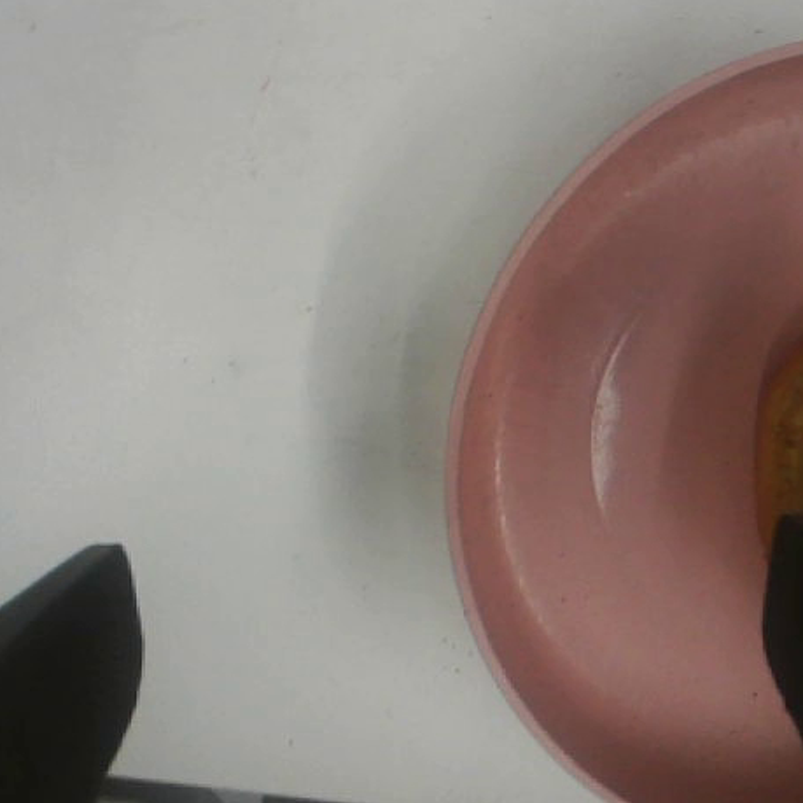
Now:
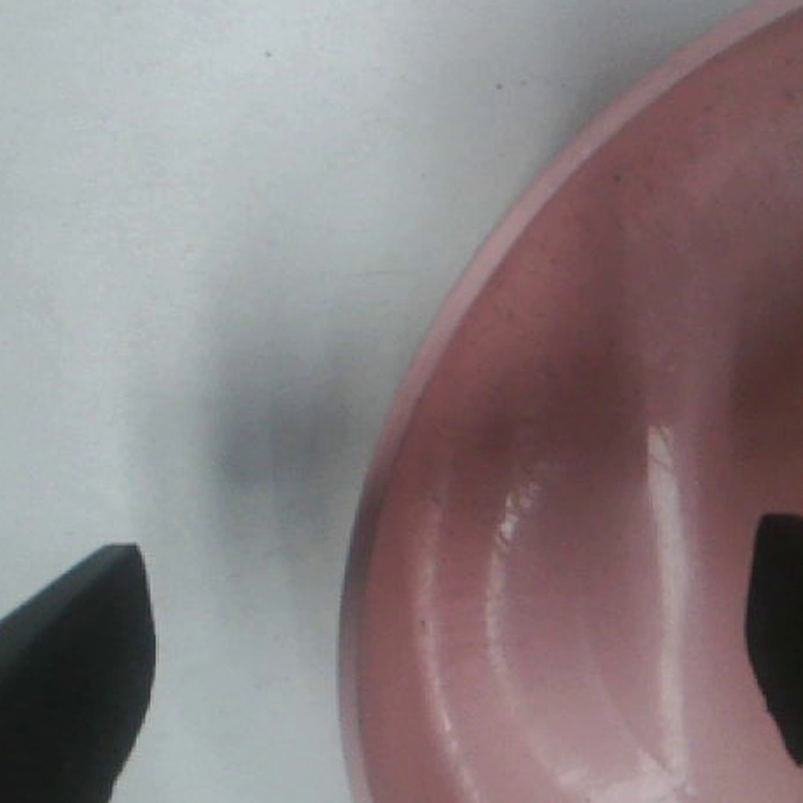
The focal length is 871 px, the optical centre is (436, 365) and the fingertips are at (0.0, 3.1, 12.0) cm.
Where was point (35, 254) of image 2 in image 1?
[311, 99]
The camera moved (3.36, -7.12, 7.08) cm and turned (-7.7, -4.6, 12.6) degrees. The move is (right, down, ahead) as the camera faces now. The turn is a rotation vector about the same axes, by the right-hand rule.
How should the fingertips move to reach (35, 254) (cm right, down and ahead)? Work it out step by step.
Same point in image 1: (311, 99)
Lens distortion: small
With the camera's turn undone = (311, 99) rotated by (7.7, 4.6, -12.6) degrees = (307, -2)
Parallax in x = 307 - 35 = 272 px
Pixels from centre = 307 - 436 = -129 px
Depth = (focal length * move right - pixels from centre * move ahead) / parallax = (871 * 3.36 - (-129) * 7.08) / 272 = (2926.56 - (-913.32)) / 272 = 3839.88 / 272 = 14.1 cm
Right of the camera = (x - centre x) * depth / focal length = (35 - 436) * 14.1 / 871 = -6.5 cm
Down from the camera = (y - centre y) * depth / focal length = (254 - 365) * 14.1 / 871 = -1.8 cm
From the fingertips = (right, down, depth) - fingertips = (-6.5, -1.8, 14.1) - (0.0, 3.1, 12.0) = (-6.5, -4.9, 2.1) cm
If I closed now, would that point be between the fingertips? no
